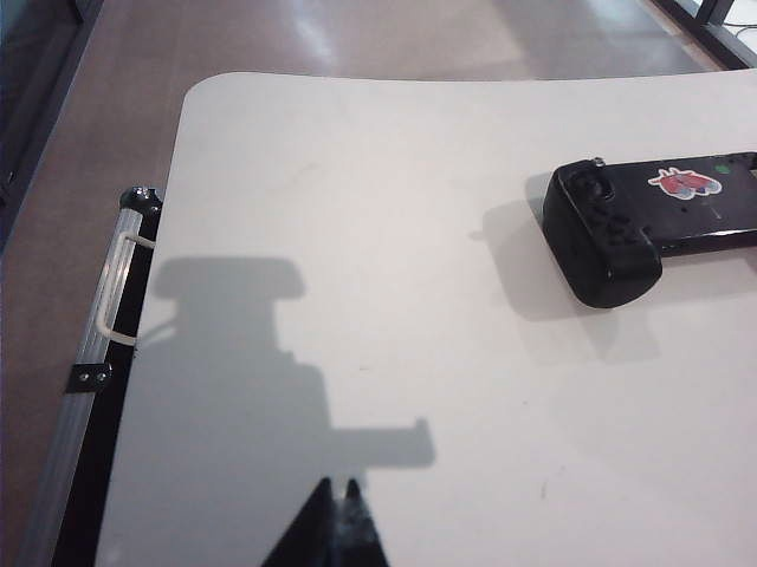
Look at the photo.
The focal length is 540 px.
<question>Distance from the end of the fingers to the reddish sticker, please.
A. 254 millimeters
B. 384 millimeters</question>
<answer>B.</answer>
